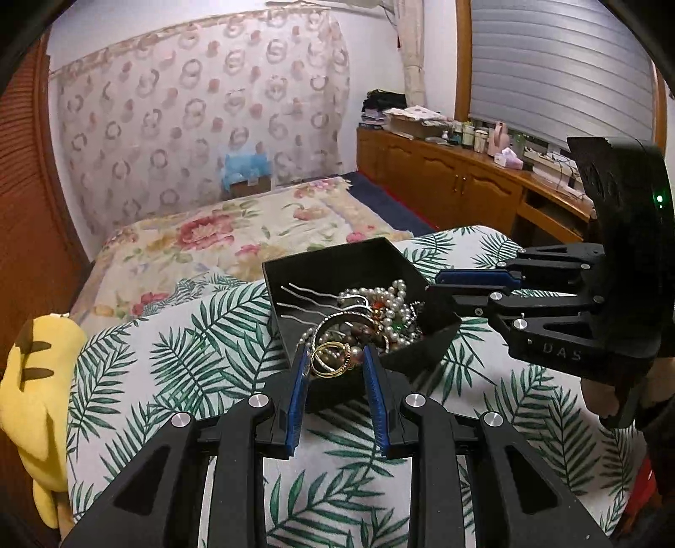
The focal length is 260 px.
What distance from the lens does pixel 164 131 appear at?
127.3cm

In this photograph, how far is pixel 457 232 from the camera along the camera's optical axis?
1.275ft

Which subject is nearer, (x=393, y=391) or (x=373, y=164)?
(x=393, y=391)

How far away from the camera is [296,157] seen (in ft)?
6.14

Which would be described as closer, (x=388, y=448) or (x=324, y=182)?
(x=388, y=448)

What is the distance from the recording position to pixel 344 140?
197.9cm

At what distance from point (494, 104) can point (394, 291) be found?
6.184ft

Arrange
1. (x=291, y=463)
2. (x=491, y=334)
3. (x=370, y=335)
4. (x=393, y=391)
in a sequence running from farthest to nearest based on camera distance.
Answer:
1. (x=491, y=334)
2. (x=370, y=335)
3. (x=291, y=463)
4. (x=393, y=391)

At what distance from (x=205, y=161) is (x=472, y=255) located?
1.92 metres

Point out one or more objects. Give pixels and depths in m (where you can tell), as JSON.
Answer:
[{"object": "palm-leaf covered table", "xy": [190, 337], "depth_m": 0.233}, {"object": "yellow plush toy", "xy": [34, 379]}, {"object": "black open box", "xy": [338, 262], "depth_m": 0.257}, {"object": "floral bed", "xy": [252, 227], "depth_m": 1.007}, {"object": "wooden cabinet", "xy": [455, 176], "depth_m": 1.304}]

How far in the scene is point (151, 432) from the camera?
151 mm

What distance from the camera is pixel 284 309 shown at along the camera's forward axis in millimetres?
251

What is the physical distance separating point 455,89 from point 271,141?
1471 mm

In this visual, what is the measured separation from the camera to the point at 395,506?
12.5 centimetres

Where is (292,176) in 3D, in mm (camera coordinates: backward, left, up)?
(-1955, 367, 896)

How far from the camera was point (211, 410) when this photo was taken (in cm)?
17.7

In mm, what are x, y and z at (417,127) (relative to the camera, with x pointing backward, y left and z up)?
(-1414, -526, 1049)

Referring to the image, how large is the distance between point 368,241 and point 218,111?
1.89m
